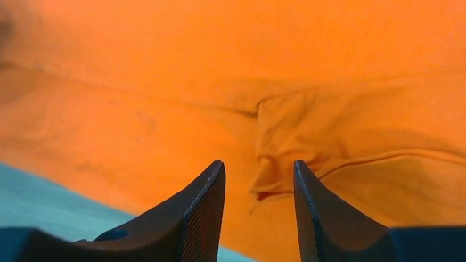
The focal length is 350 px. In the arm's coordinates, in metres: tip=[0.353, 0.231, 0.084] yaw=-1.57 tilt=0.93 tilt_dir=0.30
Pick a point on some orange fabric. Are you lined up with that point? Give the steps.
Orange fabric: at (377, 49)
Going straight down, the gripper lands at: (302, 156)
Offset right in the image ≈ 0.044 m
Offset up in the image ≈ 0.059 m
Image right, in the arm's axes = (cos(yaw), sin(yaw)) = (cos(-1.57), sin(-1.57)) = (0.001, -1.000)
Image up, in the arm's axes = (-sin(yaw), cos(yaw)) = (1.000, 0.001)
Move = offset right · image right + offset up · image up = 0.044 · (0.001, -1.000) + 0.059 · (1.000, 0.001) = (0.059, -0.044) m
New position = tip + move = (0.353, 0.231) + (0.059, -0.044) = (0.412, 0.187) m
Distance to move = √(0.059² + (-0.044)²) = 0.074 m
Lined up (within 0.02 m)? 0.074 ≥ 0.02, so no
